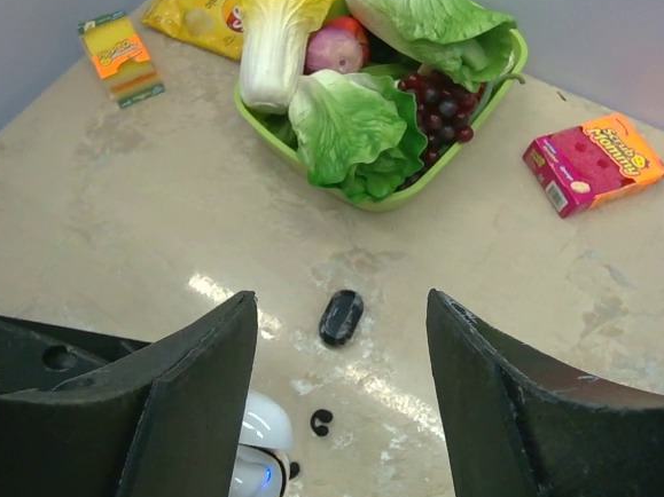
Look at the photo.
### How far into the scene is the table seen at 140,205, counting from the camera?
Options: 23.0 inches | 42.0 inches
23.0 inches

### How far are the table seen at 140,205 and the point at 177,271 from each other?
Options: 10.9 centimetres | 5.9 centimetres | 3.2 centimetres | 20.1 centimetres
10.9 centimetres

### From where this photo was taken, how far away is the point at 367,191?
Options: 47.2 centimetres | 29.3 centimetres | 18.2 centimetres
47.2 centimetres

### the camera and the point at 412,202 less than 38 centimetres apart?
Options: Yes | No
No

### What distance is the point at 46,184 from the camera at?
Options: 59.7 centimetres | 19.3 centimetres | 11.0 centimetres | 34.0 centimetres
59.7 centimetres

